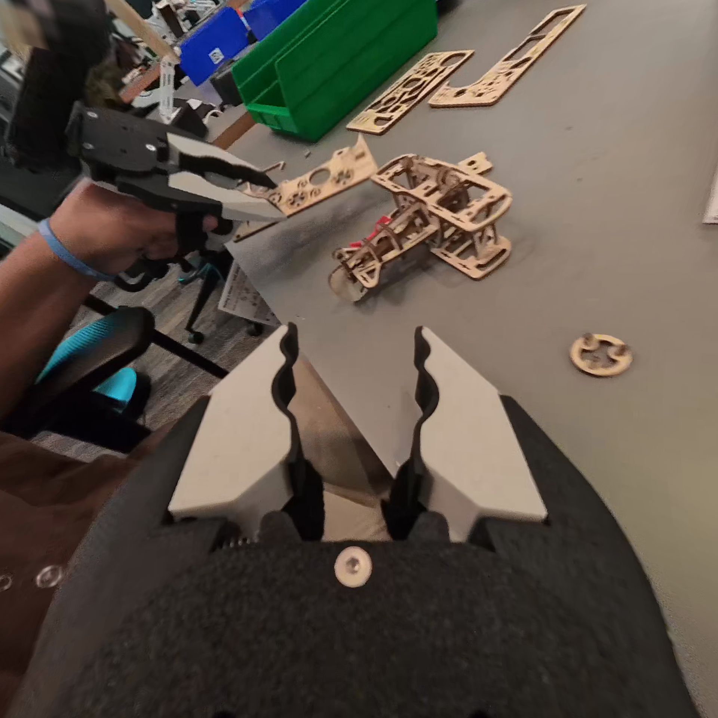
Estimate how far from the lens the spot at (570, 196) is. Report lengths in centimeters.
Approx. 22.4 cm.
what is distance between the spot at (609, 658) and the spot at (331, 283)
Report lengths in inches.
Approx. 8.9 in.
